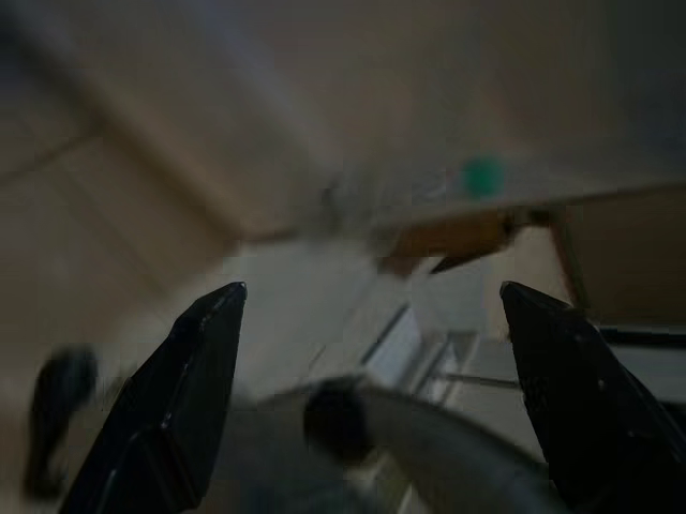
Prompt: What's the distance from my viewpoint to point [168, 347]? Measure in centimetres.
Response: 8.3 cm

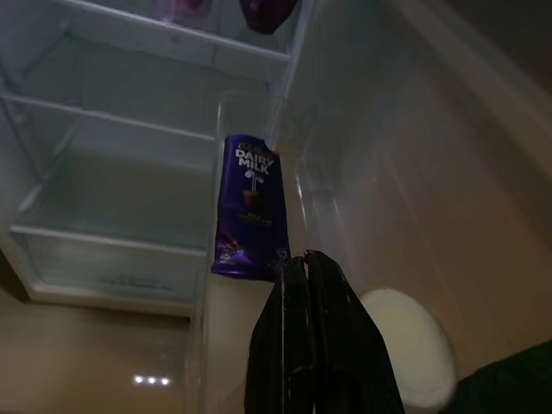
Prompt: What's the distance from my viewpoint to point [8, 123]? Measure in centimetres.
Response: 59.1 cm

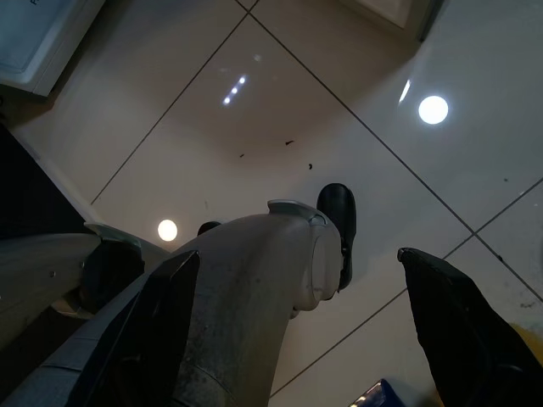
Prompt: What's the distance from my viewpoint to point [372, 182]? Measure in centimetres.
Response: 62.9 cm

